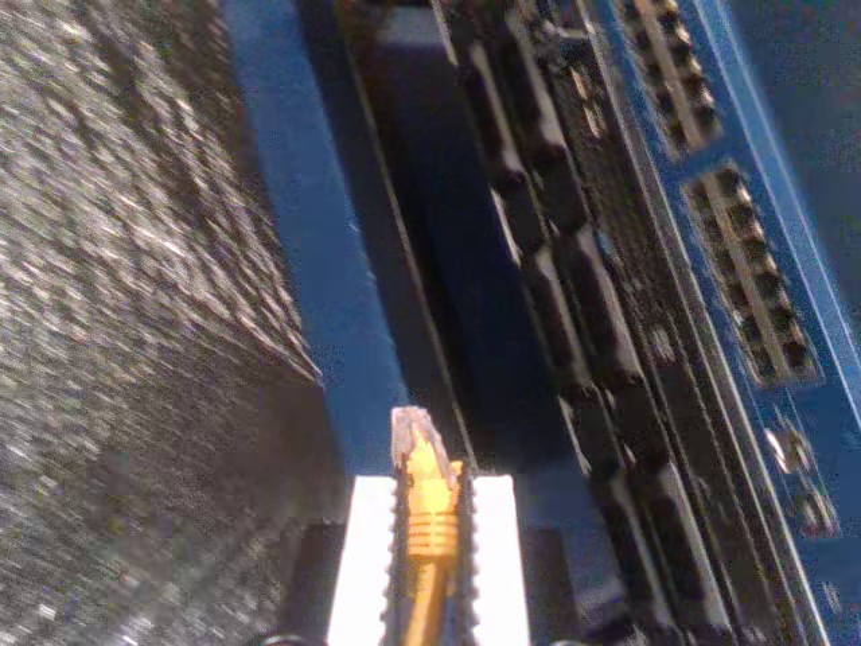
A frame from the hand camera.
Input: Width across the port located at (772, 337), please.
Output: 0.024 meters
Input: What's the physical length of the port located at (772, 337)?
Output: 0.087 meters
Input: How far away from the viewer does the port located at (772, 337) sit?
Output: 0.314 meters
